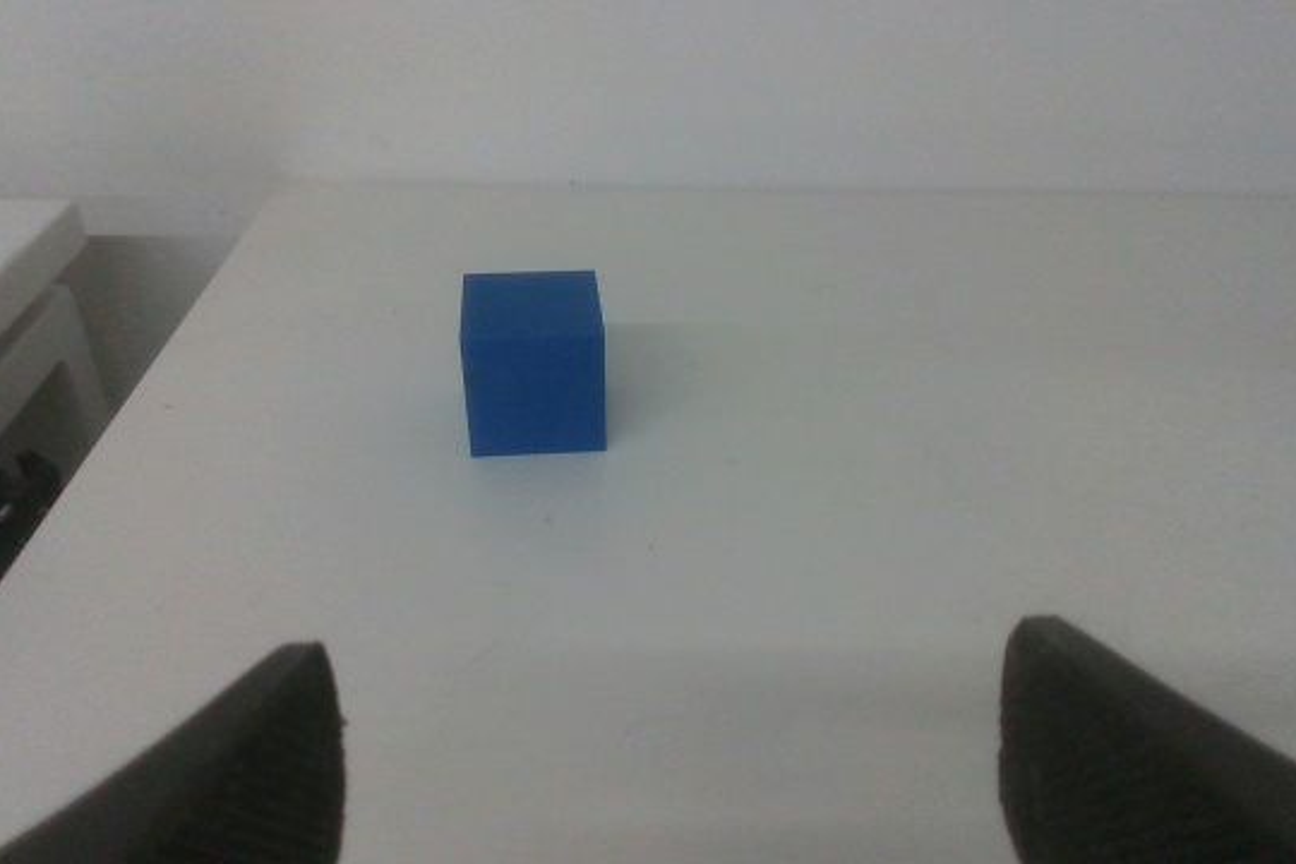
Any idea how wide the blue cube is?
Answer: about 49 millimetres
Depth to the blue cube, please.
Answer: about 378 millimetres
